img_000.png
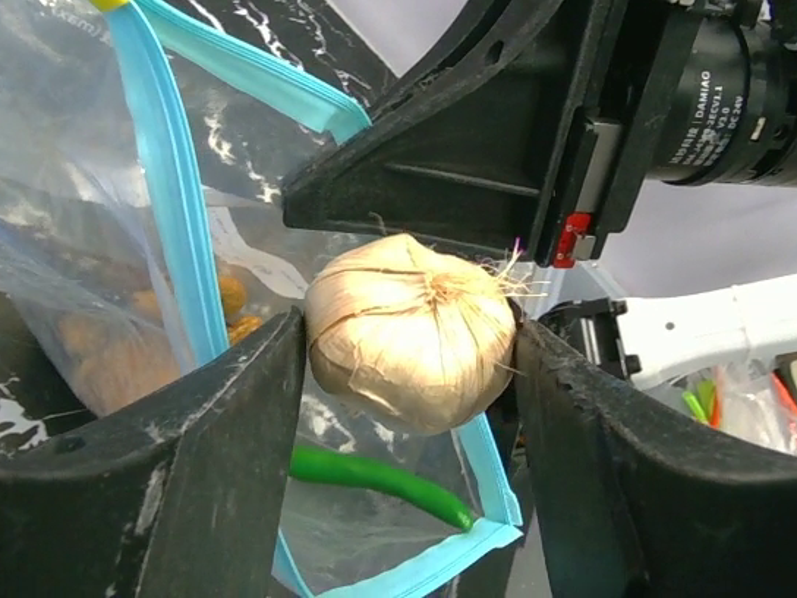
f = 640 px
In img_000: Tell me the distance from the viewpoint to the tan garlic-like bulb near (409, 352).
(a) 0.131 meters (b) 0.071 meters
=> a
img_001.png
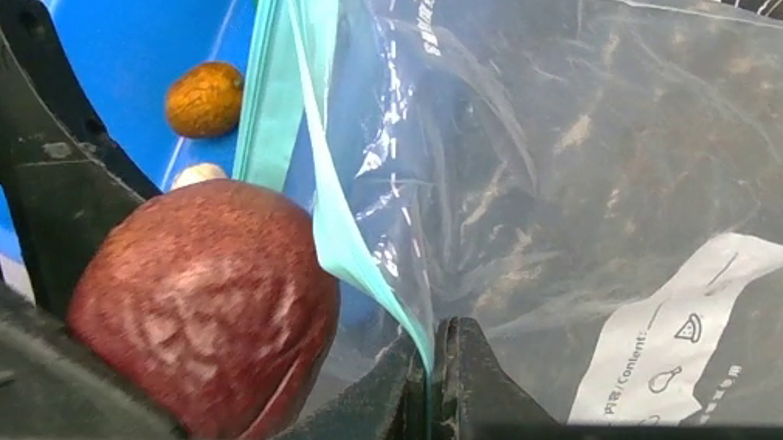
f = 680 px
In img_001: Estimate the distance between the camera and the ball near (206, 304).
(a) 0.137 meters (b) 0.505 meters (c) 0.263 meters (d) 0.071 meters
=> a
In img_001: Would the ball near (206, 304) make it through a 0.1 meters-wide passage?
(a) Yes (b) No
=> a
